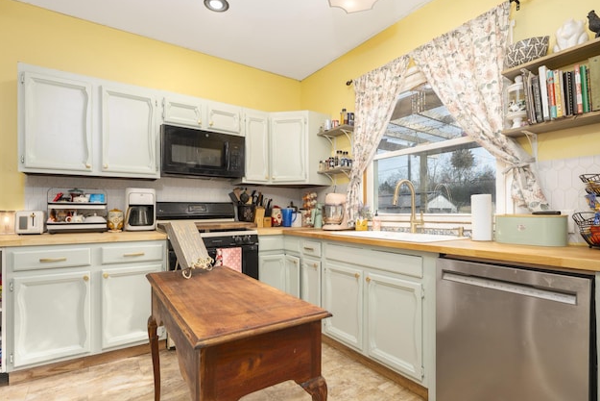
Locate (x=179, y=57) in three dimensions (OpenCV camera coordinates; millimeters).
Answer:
(-1299, -1537, 3404)

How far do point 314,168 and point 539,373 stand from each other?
261 centimetres

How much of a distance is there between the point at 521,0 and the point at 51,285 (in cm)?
369

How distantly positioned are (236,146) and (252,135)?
0.27 metres

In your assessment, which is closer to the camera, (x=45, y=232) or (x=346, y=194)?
(x=45, y=232)

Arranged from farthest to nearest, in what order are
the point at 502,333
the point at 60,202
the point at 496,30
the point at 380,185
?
the point at 380,185
the point at 60,202
the point at 496,30
the point at 502,333

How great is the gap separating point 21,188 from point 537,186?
12.5ft

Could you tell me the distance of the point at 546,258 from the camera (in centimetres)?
134

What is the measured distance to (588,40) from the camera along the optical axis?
1697mm

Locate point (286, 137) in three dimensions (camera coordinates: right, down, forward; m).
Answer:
(-0.15, -0.70, 3.56)

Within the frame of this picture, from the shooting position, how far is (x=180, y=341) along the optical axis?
40.3 inches

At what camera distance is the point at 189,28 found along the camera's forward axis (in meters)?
3.06

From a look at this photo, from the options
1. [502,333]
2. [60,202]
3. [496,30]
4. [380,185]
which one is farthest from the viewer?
[380,185]

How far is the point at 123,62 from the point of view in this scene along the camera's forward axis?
3.10 m

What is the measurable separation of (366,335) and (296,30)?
9.13 feet

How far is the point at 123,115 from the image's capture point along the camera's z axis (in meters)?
2.74

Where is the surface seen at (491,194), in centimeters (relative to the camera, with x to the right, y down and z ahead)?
(129, -4, 214)

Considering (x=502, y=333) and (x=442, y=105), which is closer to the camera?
(x=502, y=333)

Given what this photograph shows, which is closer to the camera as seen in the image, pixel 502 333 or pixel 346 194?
pixel 502 333

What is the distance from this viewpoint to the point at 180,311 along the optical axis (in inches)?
40.4

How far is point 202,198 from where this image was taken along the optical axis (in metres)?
3.44

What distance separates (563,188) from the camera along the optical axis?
6.06 feet

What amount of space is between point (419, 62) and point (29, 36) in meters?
3.31
